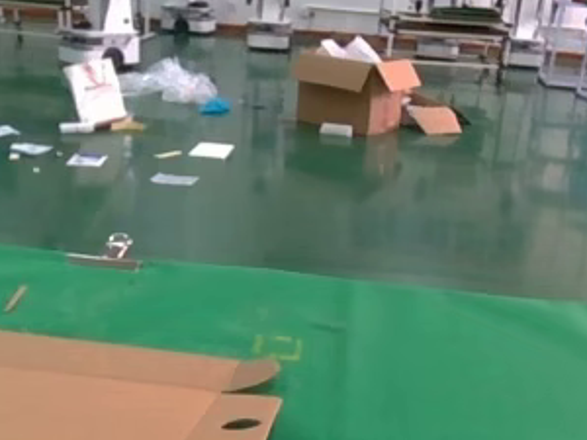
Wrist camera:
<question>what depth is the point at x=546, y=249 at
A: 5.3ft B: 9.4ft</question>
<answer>B</answer>
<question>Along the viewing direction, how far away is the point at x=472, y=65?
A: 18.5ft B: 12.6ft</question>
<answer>A</answer>
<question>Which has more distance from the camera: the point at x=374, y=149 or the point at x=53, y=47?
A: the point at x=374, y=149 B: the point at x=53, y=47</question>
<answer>B</answer>
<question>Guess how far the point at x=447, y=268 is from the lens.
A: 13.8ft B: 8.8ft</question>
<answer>B</answer>
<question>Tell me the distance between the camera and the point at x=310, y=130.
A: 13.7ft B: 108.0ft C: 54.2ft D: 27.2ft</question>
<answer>A</answer>
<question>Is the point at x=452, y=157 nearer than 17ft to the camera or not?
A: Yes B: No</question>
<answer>A</answer>
